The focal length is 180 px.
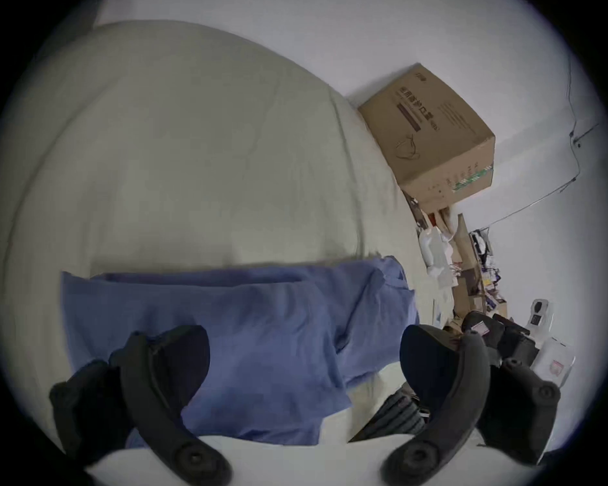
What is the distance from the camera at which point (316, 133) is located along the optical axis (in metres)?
0.352

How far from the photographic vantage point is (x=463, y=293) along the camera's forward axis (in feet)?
3.699

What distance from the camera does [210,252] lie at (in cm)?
14.5

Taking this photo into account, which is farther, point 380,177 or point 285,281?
point 380,177

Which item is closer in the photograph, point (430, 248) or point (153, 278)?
point (153, 278)

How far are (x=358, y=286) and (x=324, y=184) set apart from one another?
0.168m

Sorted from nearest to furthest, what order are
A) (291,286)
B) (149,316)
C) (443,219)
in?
(149,316) → (291,286) → (443,219)

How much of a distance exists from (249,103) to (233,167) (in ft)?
0.537

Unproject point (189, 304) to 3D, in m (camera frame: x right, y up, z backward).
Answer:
(-0.082, -0.044, -0.111)

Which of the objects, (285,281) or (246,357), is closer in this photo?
(246,357)

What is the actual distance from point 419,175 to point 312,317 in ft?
2.428

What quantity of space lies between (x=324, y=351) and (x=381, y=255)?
235 millimetres

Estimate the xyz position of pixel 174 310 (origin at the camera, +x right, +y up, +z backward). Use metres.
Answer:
(-0.090, -0.047, -0.102)

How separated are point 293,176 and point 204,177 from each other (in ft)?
0.412

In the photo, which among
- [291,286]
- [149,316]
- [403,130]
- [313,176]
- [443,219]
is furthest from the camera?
[443,219]

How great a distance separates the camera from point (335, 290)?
0.203 meters

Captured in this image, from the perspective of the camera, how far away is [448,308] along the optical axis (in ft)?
2.212

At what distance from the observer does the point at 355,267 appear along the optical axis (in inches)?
9.28

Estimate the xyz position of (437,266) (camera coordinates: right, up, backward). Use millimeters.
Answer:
(514, -90, -585)

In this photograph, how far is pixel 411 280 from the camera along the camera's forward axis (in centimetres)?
41.8

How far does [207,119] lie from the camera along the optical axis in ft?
0.597

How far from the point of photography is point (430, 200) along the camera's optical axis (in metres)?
0.817

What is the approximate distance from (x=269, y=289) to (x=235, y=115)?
248 millimetres
